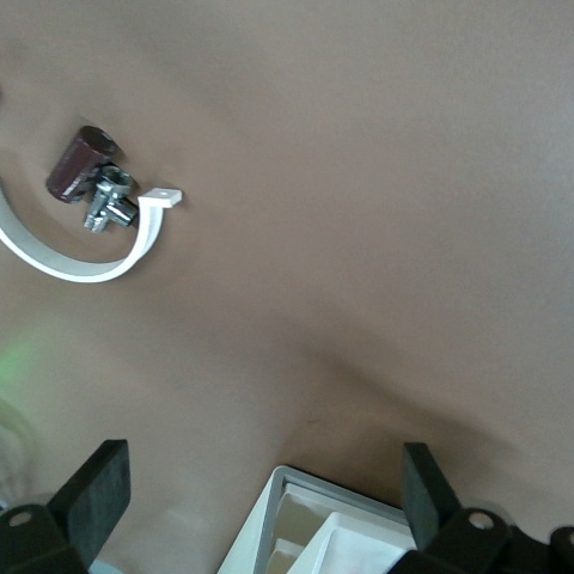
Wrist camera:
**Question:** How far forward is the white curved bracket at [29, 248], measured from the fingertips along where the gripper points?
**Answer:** 10.3 inches

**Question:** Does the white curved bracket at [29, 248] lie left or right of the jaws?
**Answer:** left

